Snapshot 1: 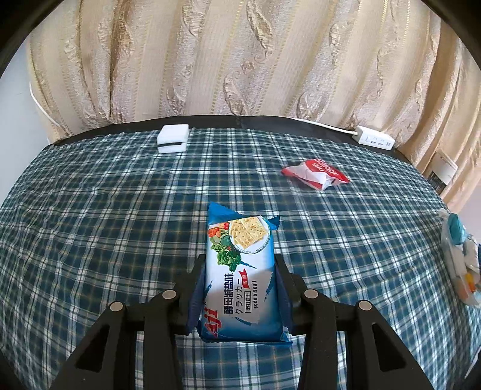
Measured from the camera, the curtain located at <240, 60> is 28 centimeters away.
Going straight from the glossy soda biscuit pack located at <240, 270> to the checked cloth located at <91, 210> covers 20 centimeters.
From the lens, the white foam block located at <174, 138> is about 25 centimeters away.
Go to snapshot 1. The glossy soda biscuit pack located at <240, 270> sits 10 centimeters from the camera.
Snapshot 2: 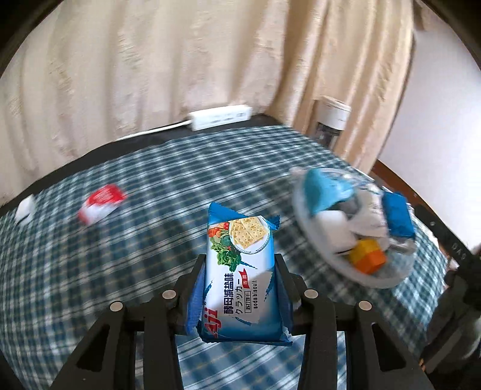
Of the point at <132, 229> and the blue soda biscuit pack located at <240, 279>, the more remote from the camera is the point at <132, 229>.
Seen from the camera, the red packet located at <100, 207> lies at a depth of 20 centimeters.
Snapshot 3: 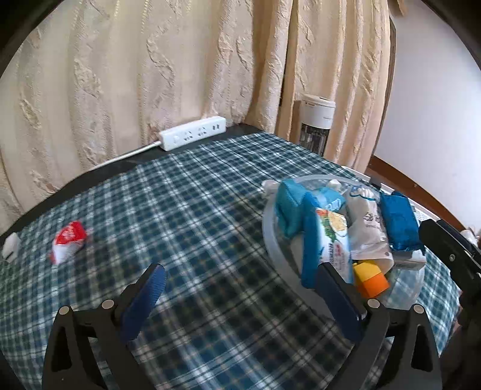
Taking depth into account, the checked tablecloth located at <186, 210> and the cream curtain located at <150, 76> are 32 centimeters apart.
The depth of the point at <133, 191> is 28 centimeters.
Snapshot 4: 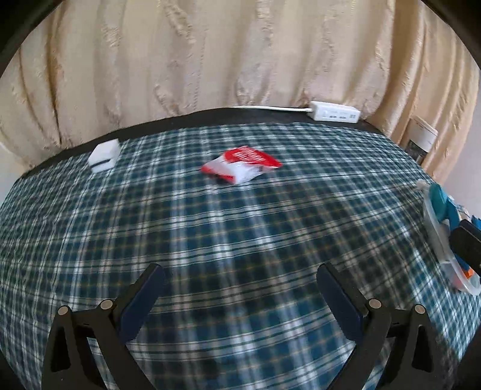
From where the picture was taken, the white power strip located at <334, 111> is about 39 centimeters away.
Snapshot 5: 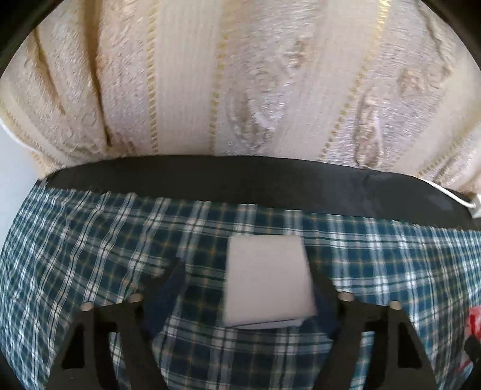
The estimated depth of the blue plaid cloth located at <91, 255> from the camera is 11 centimeters.
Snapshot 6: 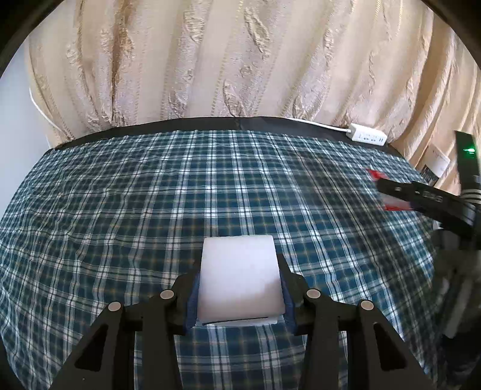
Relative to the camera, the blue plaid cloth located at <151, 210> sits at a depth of 20 centimeters.
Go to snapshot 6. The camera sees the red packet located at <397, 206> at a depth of 17 centimeters.
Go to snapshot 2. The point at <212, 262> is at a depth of 11 centimeters.
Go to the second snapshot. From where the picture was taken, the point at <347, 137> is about 80 centimeters away.
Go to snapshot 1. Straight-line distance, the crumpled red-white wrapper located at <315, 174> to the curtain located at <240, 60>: 28 centimeters.
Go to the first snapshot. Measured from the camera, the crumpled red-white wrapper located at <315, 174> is 22 centimeters away.
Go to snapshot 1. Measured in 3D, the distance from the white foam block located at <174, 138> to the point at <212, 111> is 17 centimeters.
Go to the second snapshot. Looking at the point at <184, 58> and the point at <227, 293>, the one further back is the point at <184, 58>.
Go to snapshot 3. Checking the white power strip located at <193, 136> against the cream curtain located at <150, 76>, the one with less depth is the cream curtain.
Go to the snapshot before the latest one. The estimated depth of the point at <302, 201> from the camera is 14 centimeters.
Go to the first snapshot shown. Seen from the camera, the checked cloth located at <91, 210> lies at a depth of 17 centimeters.
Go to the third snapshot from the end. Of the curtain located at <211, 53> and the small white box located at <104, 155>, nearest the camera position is the small white box.
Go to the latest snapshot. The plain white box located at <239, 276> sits 10 centimeters from the camera.
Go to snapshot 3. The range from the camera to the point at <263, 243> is 21 centimeters.
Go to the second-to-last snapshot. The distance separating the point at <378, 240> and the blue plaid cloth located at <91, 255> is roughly 23 centimeters.
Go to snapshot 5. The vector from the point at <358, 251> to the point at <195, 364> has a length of 13 centimeters.
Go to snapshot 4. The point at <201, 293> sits 13 centimeters from the camera.
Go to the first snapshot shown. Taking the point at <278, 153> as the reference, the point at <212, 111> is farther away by 8 centimeters.
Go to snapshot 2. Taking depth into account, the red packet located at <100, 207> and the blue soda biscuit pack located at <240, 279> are 22 centimeters apart.
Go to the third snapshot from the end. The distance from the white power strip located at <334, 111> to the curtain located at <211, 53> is 33 centimeters.
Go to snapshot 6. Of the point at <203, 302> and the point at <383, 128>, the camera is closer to the point at <203, 302>.
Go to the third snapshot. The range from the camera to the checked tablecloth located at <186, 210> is 25 centimeters.
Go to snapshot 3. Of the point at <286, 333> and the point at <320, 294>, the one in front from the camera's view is the point at <320, 294>.
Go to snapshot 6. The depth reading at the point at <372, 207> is 24 centimeters.
